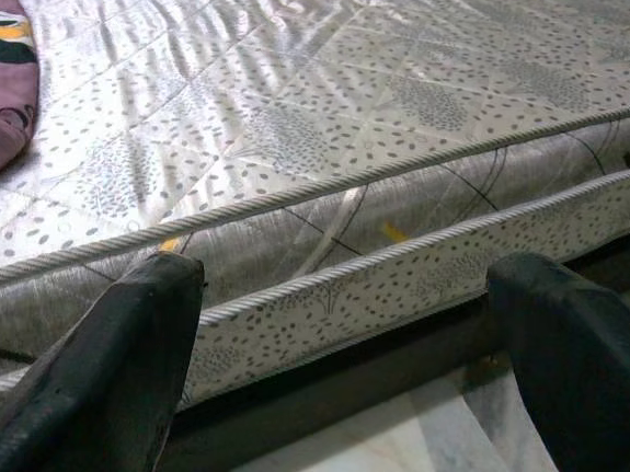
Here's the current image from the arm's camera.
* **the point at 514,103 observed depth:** 447 mm
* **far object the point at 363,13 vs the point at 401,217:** the point at 363,13
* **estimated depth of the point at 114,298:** 71 mm
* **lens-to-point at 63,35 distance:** 524 mm
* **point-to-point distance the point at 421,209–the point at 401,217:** 19 mm
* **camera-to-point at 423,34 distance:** 550 mm
